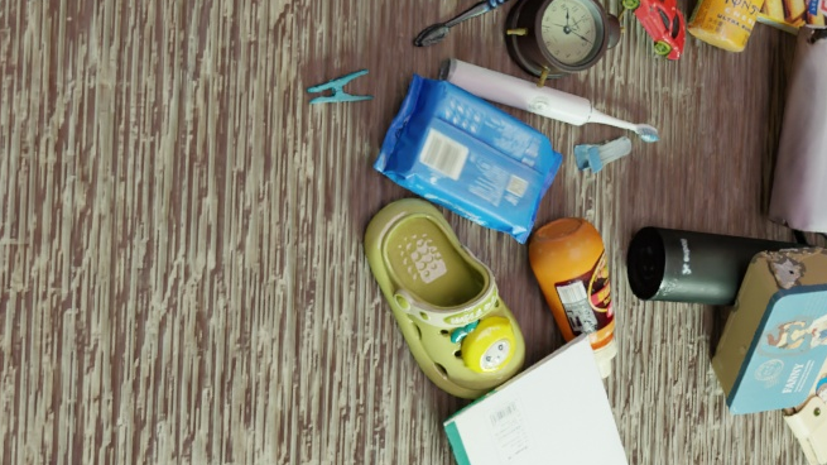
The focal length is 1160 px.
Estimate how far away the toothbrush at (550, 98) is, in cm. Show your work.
Edge pixels: (442, 70), (658, 136)
Real size across the line of sight ≈ 20.3 cm
Size in the image = √((658 - 442)² + (136 - 70)²) = 226 px
Depth = focal length · real size / size in the image = 1160 · 20.3 / 226 = 104.2 cm
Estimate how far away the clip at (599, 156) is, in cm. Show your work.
Edge pixels: (573, 158), (632, 147)
Real size across the line of sight ≈ 5.5 cm
Size in the image = √((632 - 573)² + (158 - 147)²) = 60 px
Depth = focal length · real size / size in the image = 1160 · 5.5 / 60 = 106.3 cm
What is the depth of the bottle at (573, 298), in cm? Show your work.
Edge pixels: (544, 225), (610, 374)
Real size across the line of sight ≈ 14.6 cm
Size in the image = √((610 - 544)² + (374 - 225)²) = 163 px
Depth = focal length · real size / size in the image = 1160 · 14.6 / 163 = 103.9 cm
